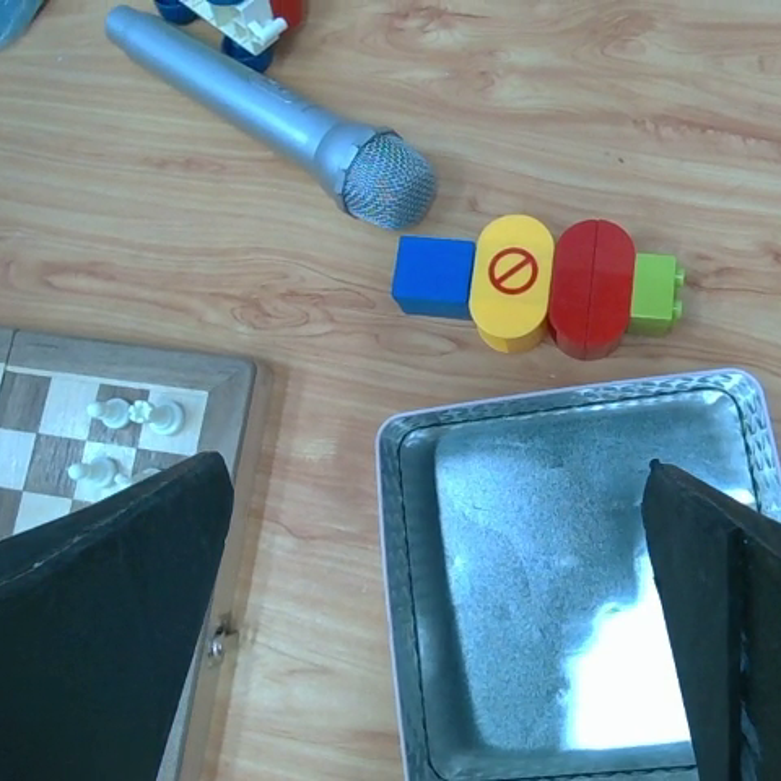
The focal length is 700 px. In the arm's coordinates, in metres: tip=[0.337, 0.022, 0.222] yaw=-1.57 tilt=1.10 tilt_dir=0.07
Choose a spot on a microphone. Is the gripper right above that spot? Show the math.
Microphone: at (375, 174)
Where the gripper would land: (507, 512)
Error right in the image ≈ -0.059 m
Error up in the image ≈ 0.162 m
Image right, in the arm's axes = (cos(yaw), sin(yaw)) = (cos(-1.57), sin(-1.57)) = (0.001, -1.000)
Image up, in the arm's axes = (-sin(yaw), cos(yaw)) = (1.000, 0.001)
Move = error right * image right + error up * image up = -0.059 * (0.001, -1.000) + 0.162 * (1.000, 0.001) = (0.162, 0.059) m
New position = tip + move = (0.337, 0.022) + (0.162, 0.059) = (0.499, 0.081) m
Distance to move = sqrt(0.162^2 + 0.059^2) = 0.172 m
Lined up (within 0.02 m)? 0.172 >= 0.02, so no
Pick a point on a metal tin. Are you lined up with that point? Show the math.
Metal tin: at (532, 666)
Where the gripper would land: (507, 512)
Error right in the image ≈ 0.011 m
Error up in the image ≈ -0.073 m
Image right, in the arm's axes = (cos(yaw), sin(yaw)) = (cos(-1.57), sin(-1.57)) = (0.001, -1.000)
Image up, in the arm's axes = (-sin(yaw), cos(yaw)) = (1.000, 0.001)
Move = error right * image right + error up * image up = 0.011 * (0.001, -1.000) + (-0.073) * (1.000, 0.001) = (-0.073, -0.011) m
New position = tip + move = (0.337, 0.022) + (-0.073, -0.011) = (0.264, 0.011) m
Distance to move = sqrt((-0.073)^2 + (-0.011)^2) = 0.074 m
Lined up (within 0.02 m)? 0.074 >= 0.02, so no
